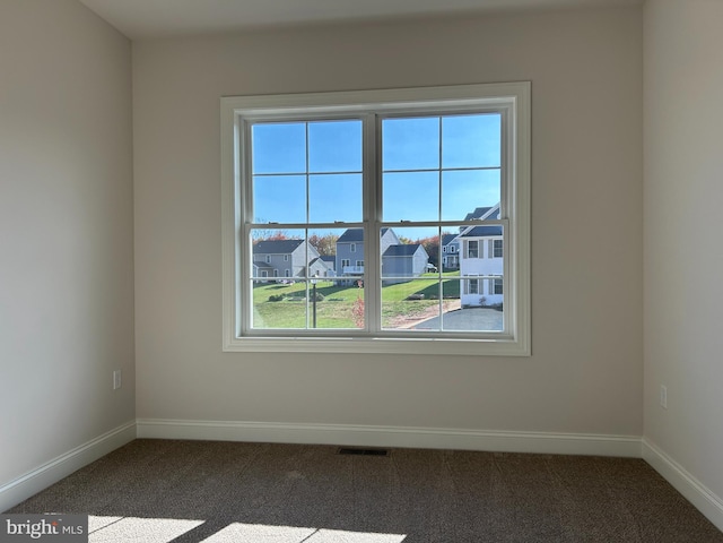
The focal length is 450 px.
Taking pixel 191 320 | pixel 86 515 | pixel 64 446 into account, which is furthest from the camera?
pixel 191 320

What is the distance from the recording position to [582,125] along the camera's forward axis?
2.90 m

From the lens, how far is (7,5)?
2.31 metres

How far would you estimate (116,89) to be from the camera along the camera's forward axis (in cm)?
312

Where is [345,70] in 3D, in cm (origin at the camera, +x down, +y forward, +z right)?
(-136, 309, -11)

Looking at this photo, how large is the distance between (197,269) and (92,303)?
0.68 meters

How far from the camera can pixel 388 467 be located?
2754 millimetres

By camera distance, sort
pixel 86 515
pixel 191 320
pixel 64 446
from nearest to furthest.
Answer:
pixel 86 515, pixel 64 446, pixel 191 320

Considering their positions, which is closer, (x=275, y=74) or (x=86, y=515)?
(x=86, y=515)

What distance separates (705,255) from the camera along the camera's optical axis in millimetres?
2215

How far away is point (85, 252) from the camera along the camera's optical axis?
2.84 meters

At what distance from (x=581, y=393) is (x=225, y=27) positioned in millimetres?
3386

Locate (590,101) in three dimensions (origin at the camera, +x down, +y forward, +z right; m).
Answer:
(-1.08, 2.89, 1.46)

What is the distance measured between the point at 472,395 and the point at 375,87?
7.09 ft

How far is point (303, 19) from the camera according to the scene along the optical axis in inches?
118

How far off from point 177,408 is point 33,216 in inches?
62.5

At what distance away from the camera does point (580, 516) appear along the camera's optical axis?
7.25ft

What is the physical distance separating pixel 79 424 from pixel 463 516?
91.7 inches

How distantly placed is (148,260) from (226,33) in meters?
1.69

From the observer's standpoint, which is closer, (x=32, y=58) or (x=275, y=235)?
(x=32, y=58)

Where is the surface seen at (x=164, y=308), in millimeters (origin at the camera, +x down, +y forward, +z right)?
(264, 3271, -1420)

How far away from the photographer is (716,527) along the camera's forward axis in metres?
2.12
